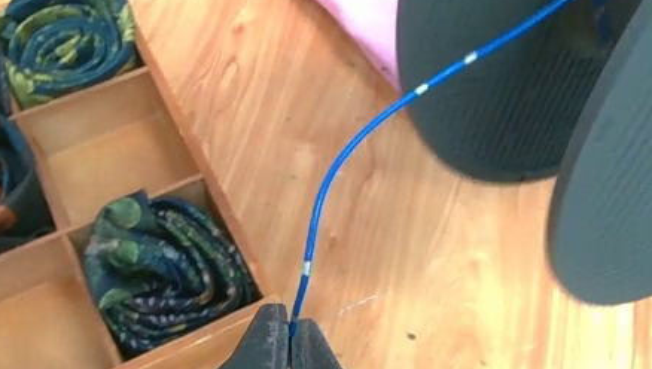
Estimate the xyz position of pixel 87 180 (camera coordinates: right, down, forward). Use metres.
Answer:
(-0.154, -0.002, 0.407)

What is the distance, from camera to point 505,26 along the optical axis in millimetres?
183

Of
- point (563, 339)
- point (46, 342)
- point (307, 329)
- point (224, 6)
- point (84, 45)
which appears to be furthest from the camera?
point (224, 6)

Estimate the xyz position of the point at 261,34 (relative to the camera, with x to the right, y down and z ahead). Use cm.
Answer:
(-4.8, -10.8, 48.3)

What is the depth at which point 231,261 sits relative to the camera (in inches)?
13.73

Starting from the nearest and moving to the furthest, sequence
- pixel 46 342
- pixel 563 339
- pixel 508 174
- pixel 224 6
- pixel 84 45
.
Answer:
pixel 508 174, pixel 46 342, pixel 563 339, pixel 84 45, pixel 224 6

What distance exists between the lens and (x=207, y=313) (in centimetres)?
32.8

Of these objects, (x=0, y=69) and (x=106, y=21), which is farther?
(x=106, y=21)

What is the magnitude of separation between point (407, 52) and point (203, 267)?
19.3 cm

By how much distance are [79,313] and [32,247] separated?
0.05 m

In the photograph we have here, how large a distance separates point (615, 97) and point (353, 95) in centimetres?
34.8

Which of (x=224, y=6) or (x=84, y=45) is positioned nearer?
(x=84, y=45)

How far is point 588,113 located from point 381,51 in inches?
13.21

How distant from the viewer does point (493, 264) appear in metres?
0.41

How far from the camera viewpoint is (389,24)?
18.03 inches

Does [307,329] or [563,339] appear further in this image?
[563,339]

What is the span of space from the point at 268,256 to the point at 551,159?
0.21m

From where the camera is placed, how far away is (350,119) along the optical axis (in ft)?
1.49

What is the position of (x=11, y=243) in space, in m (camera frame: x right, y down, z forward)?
(-0.167, 0.031, 0.329)

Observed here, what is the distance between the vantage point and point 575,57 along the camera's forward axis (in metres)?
0.20

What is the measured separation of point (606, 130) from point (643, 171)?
0.03 metres

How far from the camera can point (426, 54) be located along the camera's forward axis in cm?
17.5

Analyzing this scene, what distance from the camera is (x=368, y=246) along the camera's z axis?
0.41 metres
